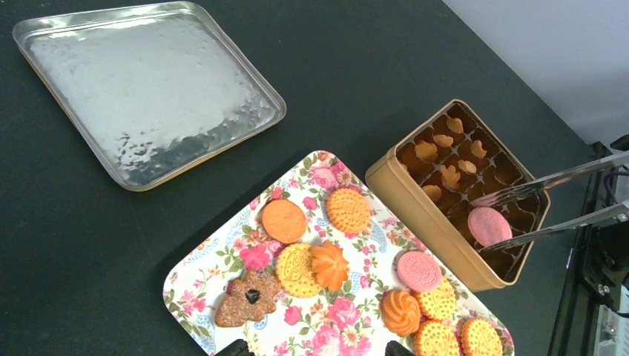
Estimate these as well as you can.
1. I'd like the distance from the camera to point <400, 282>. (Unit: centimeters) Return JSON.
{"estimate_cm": 32.5}
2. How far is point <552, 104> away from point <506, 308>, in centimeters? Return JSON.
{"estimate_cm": 54.3}
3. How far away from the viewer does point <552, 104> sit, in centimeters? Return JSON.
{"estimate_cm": 70.1}
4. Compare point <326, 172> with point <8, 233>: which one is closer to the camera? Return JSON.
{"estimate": "point <8, 233>"}
